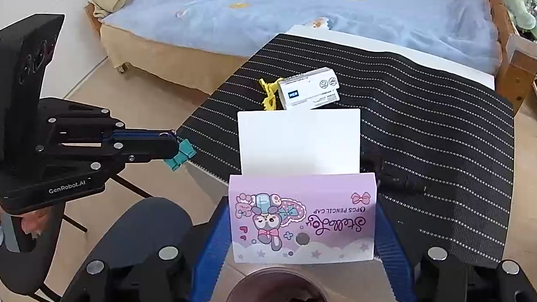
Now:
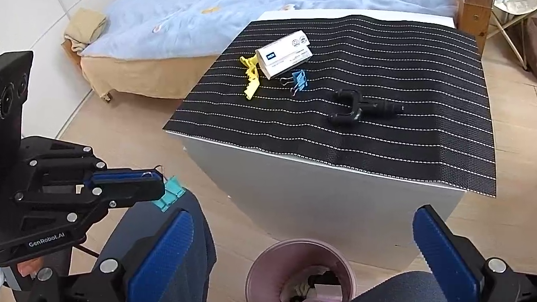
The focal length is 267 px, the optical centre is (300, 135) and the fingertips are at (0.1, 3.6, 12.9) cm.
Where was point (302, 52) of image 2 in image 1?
[328, 94]
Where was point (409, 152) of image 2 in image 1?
[420, 239]
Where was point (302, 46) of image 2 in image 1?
[330, 88]
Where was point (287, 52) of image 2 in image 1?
[312, 93]
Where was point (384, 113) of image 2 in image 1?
[405, 189]
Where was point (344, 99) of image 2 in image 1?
[366, 163]
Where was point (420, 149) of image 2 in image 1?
[432, 238]
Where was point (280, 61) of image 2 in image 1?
[302, 101]
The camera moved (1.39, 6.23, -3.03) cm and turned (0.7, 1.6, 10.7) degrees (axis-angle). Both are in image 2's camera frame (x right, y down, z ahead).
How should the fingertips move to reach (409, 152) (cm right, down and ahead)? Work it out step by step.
In image 1: (420, 239)
Lens distortion: too large to triangulate
Depth ≈ 25.2 cm
Right of the camera ≈ 10.9 cm
Down from the camera ≈ 1.6 cm
From the fingertips = (right, down, depth) - fingertips = (10.9, 1.6, 25.2) - (0.1, 3.6, 12.9) = (10.8, -2.0, 12.3) cm
Is that point where the fingertips would close? no
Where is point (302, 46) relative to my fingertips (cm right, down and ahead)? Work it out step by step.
In image 1: (330, 88)
Lens distortion: too large to triangulate
Depth ≈ 33.5 cm
Right of the camera ≈ 0.3 cm
Down from the camera ≈ -11.7 cm
From the fingertips = (right, down, depth) - fingertips = (0.3, -11.7, 33.5) - (0.1, 3.6, 12.9) = (0.2, -15.3, 20.6) cm
Is that point where the fingertips would close? no
